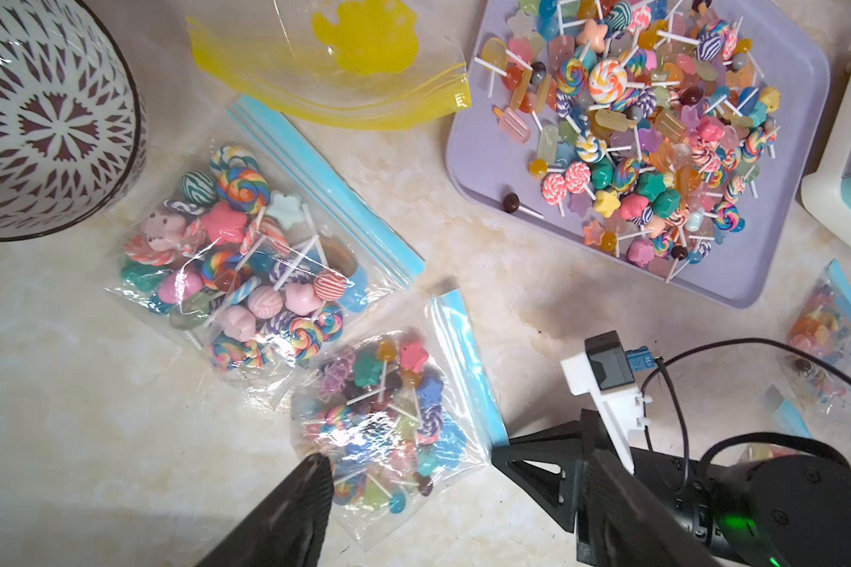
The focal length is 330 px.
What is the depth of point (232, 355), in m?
0.218
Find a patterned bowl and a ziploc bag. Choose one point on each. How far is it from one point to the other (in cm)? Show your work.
Patterned bowl: at (58, 108), depth: about 17.1 cm
Ziploc bag: at (392, 402), depth: about 25.5 cm
Difference in the image plane: about 23.1 cm
Depth difference = 25.5 - 17.1 = 8.4 cm
Straight-line distance = sqrt(difference in the image plane^2 + depth difference^2) = sqrt(23.1^2 + 8.4^2) = 24.6 cm
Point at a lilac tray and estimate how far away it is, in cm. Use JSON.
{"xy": [488, 160], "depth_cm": 26.1}
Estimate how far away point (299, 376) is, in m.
0.234
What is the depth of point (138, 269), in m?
0.195
